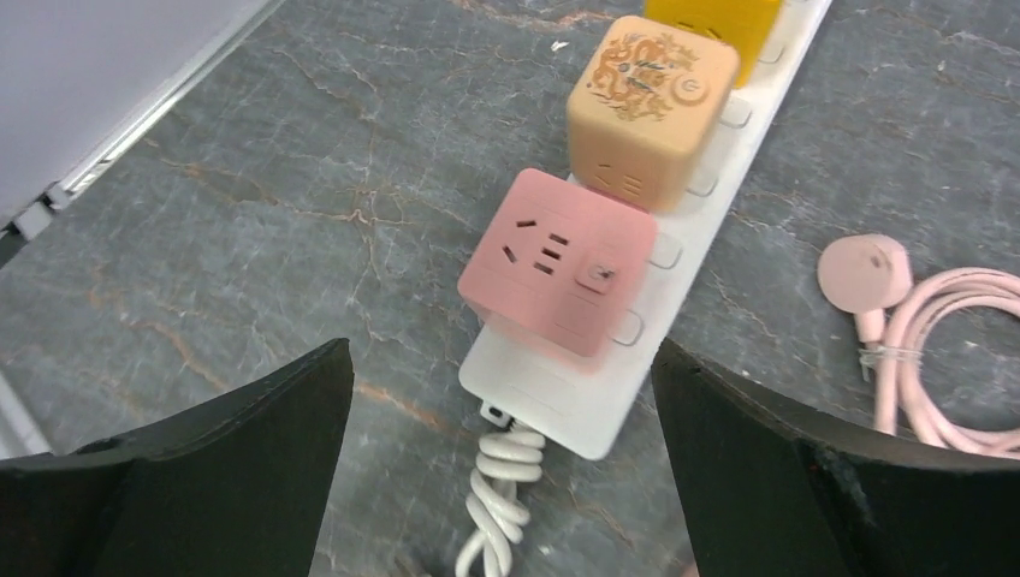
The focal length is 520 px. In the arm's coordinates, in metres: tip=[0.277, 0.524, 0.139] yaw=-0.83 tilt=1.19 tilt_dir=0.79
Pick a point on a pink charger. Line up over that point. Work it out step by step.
Pink charger: pixel (553, 273)
Spot straight below the gripper: (530, 388)
Gap right in the picture ≈ 0.015 m
Gap up in the picture ≈ 0.034 m
Picture right, in the arm's axes = (cos(yaw), sin(yaw)) = (cos(-0.83), sin(-0.83)) = (0.675, -0.738)
Picture up, in the arm's axes = (-sin(yaw), cos(yaw)) = (0.738, 0.675)
Move = gap right * picture right + gap up * picture up = 0.015 * (0.675, -0.738) + 0.034 * (0.738, 0.675) = (0.035, 0.012) m
Target = tip + move = (0.277, 0.524) + (0.035, 0.012) = (0.312, 0.536) m
Length of the move = sqrt(0.035^2 + 0.012^2) = 0.037 m
Already lined up (within 0.02 m)? 0.037 >= 0.02, so no
